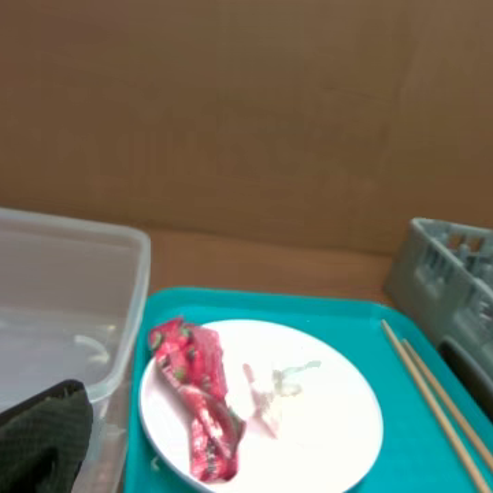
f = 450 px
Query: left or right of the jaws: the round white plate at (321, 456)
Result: right
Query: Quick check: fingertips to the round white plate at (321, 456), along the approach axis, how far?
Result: roughly 15.3 centimeters
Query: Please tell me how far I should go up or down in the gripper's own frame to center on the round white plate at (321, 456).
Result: down by 20.7 centimeters
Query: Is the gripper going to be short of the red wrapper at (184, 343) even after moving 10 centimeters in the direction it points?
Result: yep
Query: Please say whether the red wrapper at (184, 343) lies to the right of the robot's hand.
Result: nope
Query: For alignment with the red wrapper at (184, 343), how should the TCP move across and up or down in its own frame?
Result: left by 9.4 centimeters, then down by 14.6 centimeters
